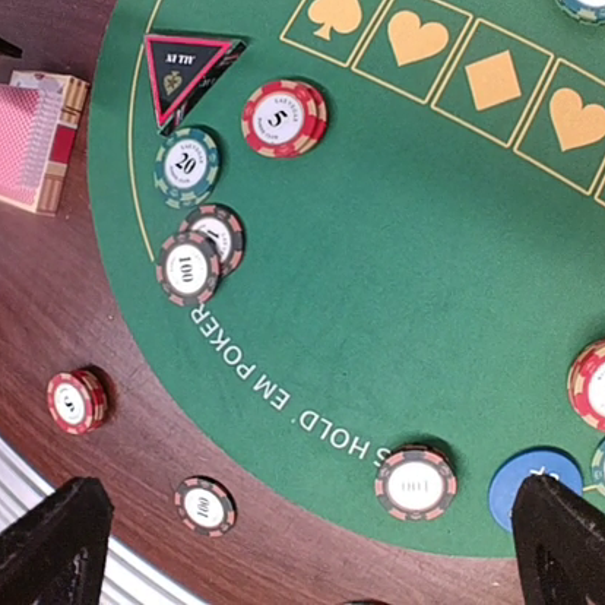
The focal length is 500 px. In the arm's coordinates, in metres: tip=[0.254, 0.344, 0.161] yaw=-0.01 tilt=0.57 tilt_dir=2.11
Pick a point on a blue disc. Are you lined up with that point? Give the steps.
Blue disc: at (535, 462)
Going straight down, the gripper lands at: (407, 380)
Gap right in the image: about 0.064 m
Gap up in the image: about -0.042 m
Image right, in the arm's axes = (cos(yaw), sin(yaw)) = (cos(-0.01), sin(-0.01)) = (1.000, -0.010)
Image up, in the arm's axes = (-sin(yaw), cos(yaw)) = (0.010, 1.000)
Move = gap right * image right + gap up * image up = 0.064 * (1.000, -0.010) + (-0.042) * (0.010, 1.000) = (0.064, -0.043) m
New position = tip + move = (0.254, 0.344) + (0.064, -0.043) = (0.318, 0.301) m
Distance to move = sqrt(0.064^2 + (-0.043)^2) = 0.077 m
Lined up (within 0.02 m)? 0.077 >= 0.02, so no
